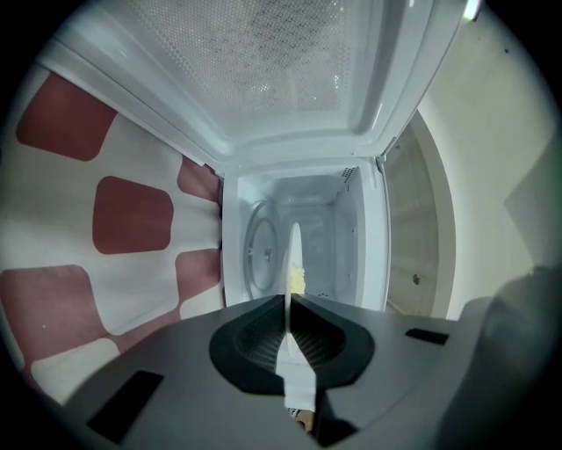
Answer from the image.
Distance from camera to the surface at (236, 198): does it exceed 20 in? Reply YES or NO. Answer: NO
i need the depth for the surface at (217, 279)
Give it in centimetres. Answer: about 20.1 cm
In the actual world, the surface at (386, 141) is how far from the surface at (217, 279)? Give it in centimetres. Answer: about 29.9 cm
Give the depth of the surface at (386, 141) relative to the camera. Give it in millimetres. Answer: about 106 mm
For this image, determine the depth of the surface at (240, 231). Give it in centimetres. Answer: about 19.5 cm
